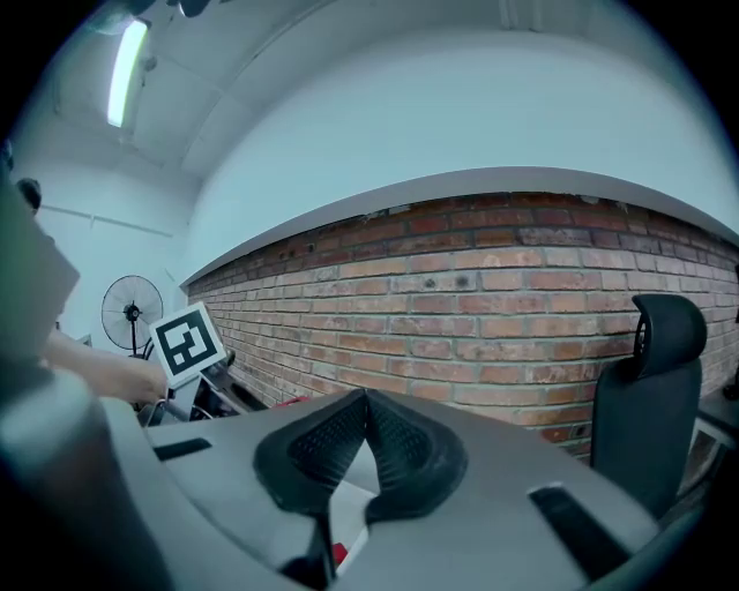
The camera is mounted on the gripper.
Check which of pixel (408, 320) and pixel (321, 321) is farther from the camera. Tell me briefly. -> Pixel (321, 321), I'd say.
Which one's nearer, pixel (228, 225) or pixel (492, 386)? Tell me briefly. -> Closer: pixel (492, 386)
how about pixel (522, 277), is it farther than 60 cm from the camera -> no
